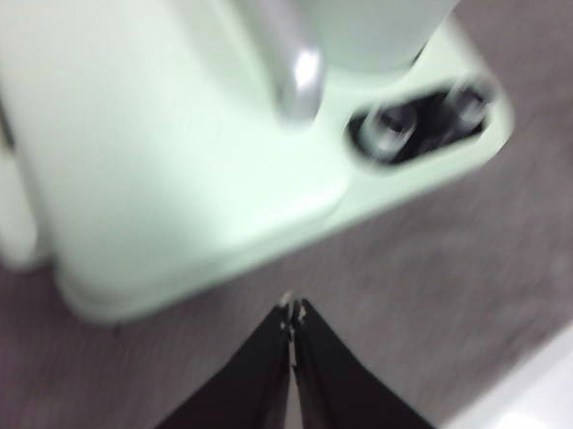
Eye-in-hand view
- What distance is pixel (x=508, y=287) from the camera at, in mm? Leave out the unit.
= 368
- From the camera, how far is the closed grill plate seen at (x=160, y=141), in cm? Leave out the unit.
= 24.2
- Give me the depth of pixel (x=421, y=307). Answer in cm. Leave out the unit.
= 34.0
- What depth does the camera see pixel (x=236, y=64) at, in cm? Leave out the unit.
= 27.7
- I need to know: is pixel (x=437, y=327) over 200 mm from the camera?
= Yes
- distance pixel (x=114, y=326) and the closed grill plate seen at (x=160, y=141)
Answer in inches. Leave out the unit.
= 4.8
